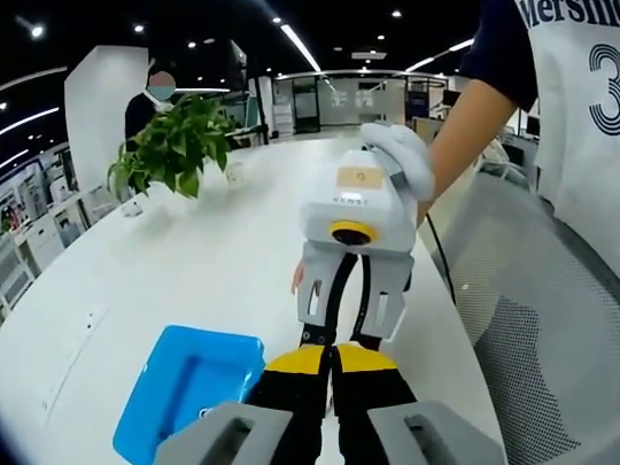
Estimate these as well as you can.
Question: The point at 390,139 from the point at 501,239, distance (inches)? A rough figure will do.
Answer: Approx. 10 inches.

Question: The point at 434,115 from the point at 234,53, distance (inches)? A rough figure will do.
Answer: Approx. 206 inches.

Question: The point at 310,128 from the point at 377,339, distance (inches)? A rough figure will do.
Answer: Approx. 232 inches.

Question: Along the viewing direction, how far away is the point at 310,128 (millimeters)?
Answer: Approx. 5457 millimeters.

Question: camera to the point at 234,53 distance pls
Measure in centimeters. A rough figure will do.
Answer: Approx. 134 centimeters.

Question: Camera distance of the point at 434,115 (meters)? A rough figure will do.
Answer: Approx. 4.84 meters.

